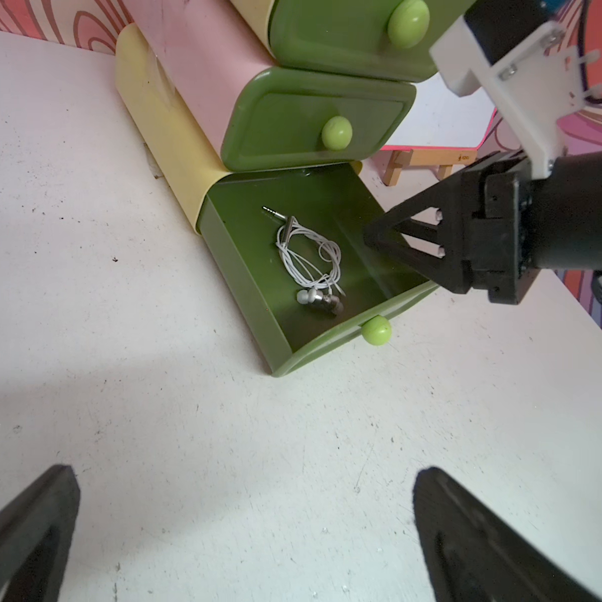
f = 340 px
Pointing the fingers straight at the green drawer located at <347, 201> calls for a shift of 11.0 cm right and 0.1 cm up.
In the pointing direction, the distance still to close between the jaws and the green drawer located at <347, 201> is 33.6 cm.
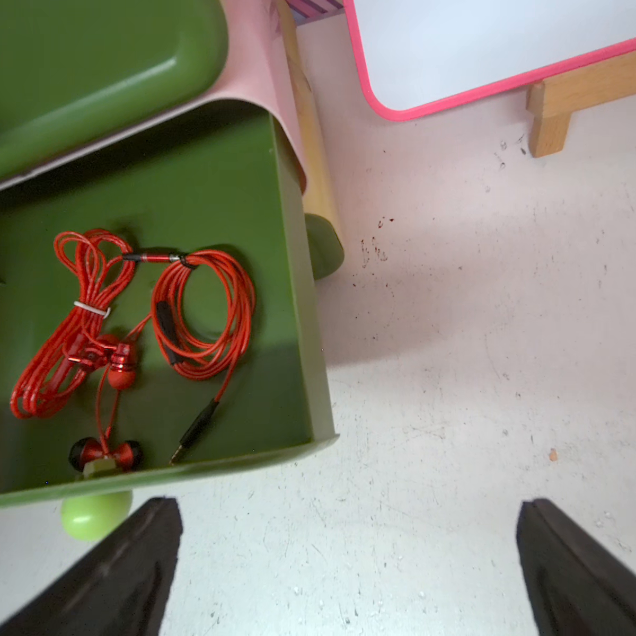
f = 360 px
Pointing the fingers straight at the whiteboard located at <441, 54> calls for a shift of 4.9 cm right and 12.3 cm up.
In the pointing direction, the distance still to close between the jaws and the whiteboard is 18.8 cm.
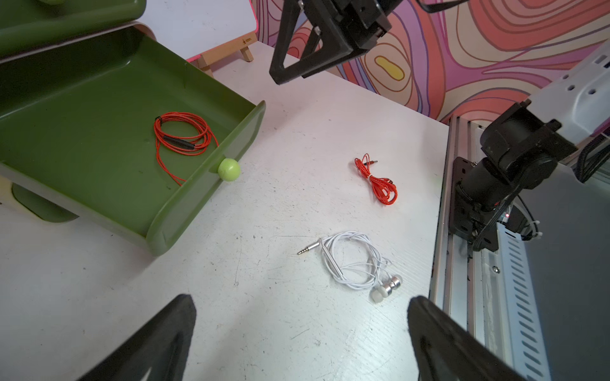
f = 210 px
Pointing the fingers straight at the pulled-out green drawer located at <85, 94> calls for a shift of 24.1 cm left and 6.8 cm up.
In the pointing direction, the distance still to close between the jaws and the pulled-out green drawer located at <85, 94> is 18.9 cm.
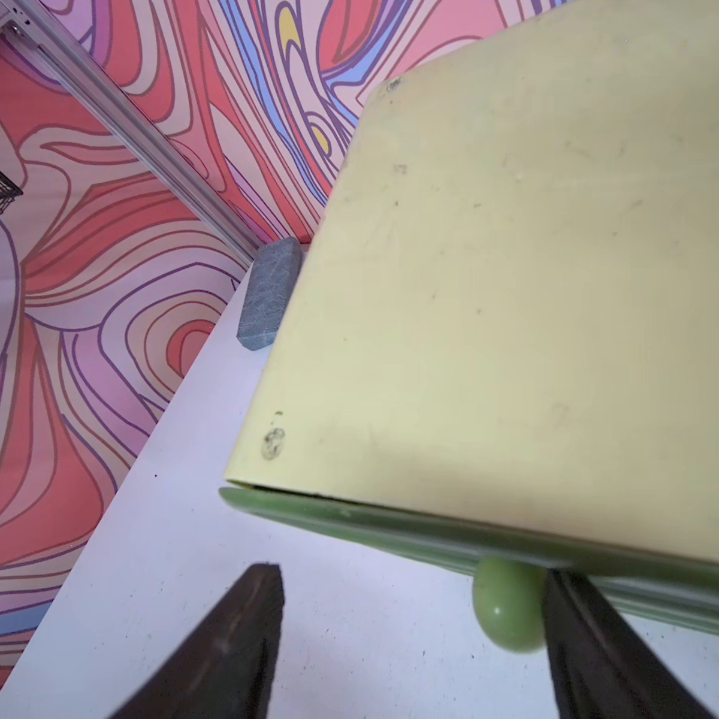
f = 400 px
Pointing the fingers straight at the round green knob calls for a shift of 2.3 cm right and 0.3 cm down.
